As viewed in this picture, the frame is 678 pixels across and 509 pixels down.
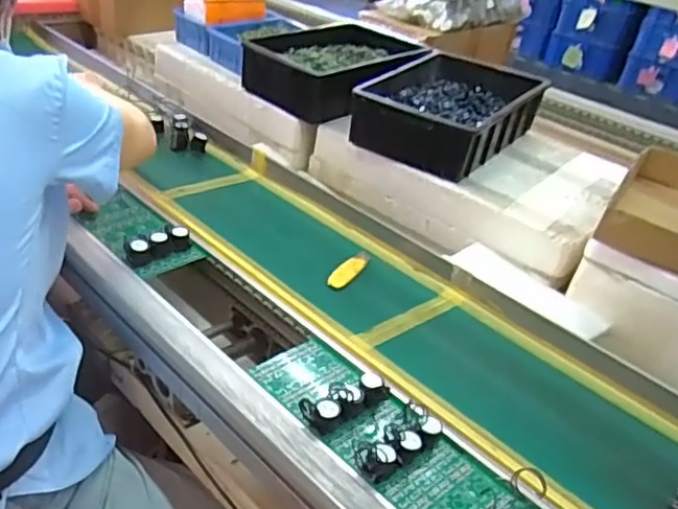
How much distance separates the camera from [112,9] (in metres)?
1.362

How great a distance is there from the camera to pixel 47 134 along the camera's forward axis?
601mm

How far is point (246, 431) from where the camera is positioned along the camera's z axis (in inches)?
23.89

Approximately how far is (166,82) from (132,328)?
75.2 cm

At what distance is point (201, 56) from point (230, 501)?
2.863 ft

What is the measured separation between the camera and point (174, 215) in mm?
867

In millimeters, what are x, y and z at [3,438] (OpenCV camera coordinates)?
(-344, 188, 610)

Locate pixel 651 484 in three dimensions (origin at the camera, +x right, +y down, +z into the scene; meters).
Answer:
(0.275, 0.209, 0.620)

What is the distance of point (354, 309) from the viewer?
76.9cm

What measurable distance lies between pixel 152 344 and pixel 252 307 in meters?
0.150

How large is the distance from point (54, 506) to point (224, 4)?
0.992 m

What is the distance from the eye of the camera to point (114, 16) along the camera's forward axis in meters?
1.366

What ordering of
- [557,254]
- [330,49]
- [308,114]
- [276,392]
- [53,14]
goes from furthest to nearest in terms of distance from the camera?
[53,14] > [330,49] > [308,114] > [557,254] > [276,392]

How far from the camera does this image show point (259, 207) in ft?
3.134

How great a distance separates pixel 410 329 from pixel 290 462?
0.798 ft

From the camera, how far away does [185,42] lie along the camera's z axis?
131.2cm

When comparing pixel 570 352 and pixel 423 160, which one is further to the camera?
pixel 423 160

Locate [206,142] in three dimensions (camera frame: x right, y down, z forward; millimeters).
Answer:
(-218, -178, 1052)

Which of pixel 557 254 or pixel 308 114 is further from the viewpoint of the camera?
pixel 308 114

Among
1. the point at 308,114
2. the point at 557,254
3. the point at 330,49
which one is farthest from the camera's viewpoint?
the point at 330,49

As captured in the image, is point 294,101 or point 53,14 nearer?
point 294,101

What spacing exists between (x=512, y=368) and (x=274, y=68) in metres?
0.603

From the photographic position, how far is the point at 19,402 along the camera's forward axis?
0.623 meters
